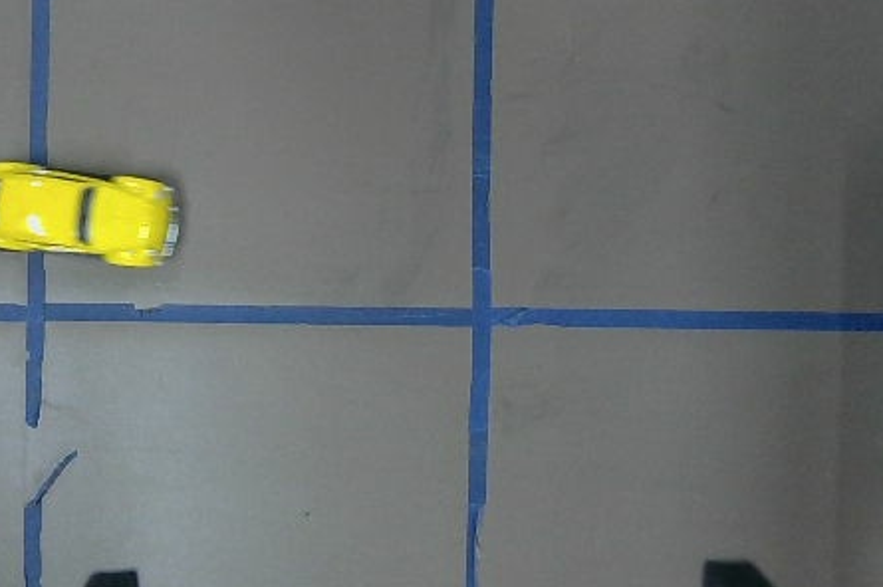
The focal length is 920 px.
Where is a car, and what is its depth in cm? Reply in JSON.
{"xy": [22, 205], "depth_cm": 48.6}
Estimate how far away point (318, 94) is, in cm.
50.5
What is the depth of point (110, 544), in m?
0.512
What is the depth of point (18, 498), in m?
0.513
